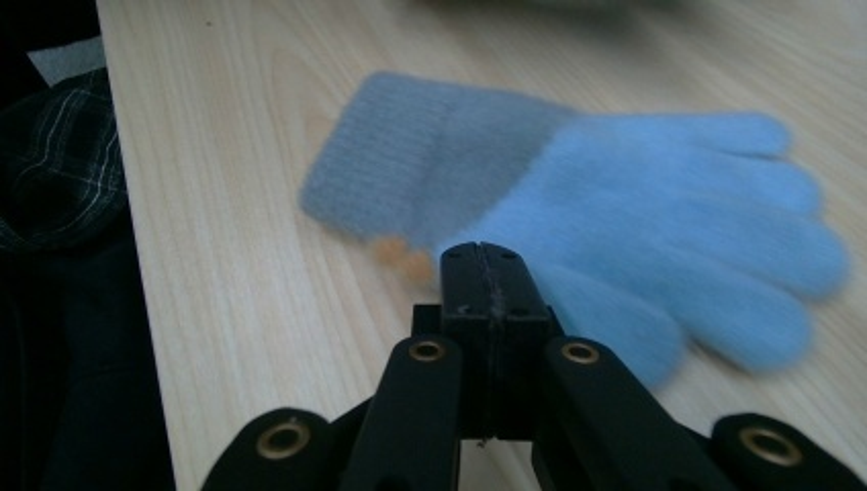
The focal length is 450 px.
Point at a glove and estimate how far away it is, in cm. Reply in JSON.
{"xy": [655, 209], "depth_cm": 11.4}
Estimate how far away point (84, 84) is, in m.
0.267
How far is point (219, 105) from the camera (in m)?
0.171
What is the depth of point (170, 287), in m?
0.136
